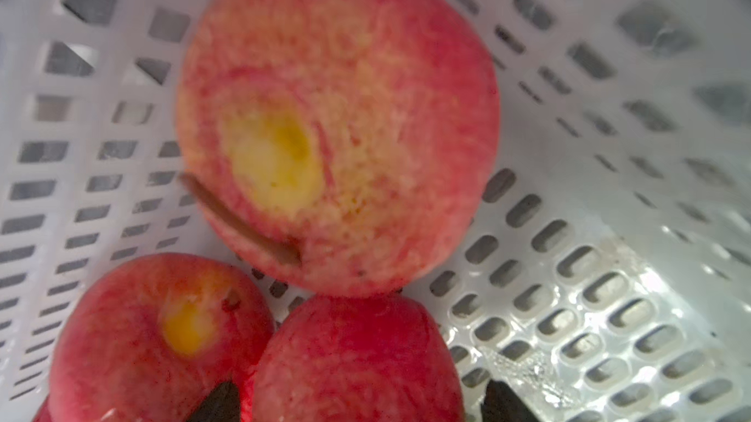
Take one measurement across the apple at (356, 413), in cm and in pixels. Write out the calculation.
Physical size ≈ 4.7 cm
Edges: (251, 415), (464, 412)
Size in pixels = sqrt((464 - 251)^2 + (415 - 412)^2) = 213 px
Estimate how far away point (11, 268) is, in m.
0.09
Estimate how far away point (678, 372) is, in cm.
9.9
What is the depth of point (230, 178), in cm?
6.2
